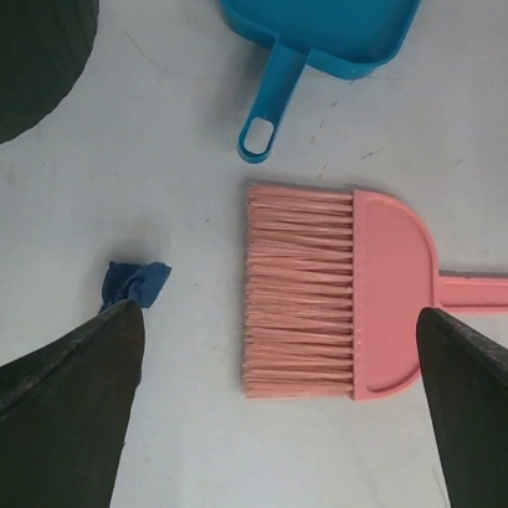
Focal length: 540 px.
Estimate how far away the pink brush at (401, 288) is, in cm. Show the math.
Real size ≈ 10.8 cm
Edge pixels: (399, 390), (404, 206)
Apparent size = √((404 − 399)² + (390 − 206)²) = 184 px
Distance from the camera = focal length × real size ÷ apparent size = 540 × 10.8 ÷ 184 = 31.7 cm
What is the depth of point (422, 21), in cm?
34.1
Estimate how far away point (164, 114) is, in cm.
30.9
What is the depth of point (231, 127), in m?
0.314
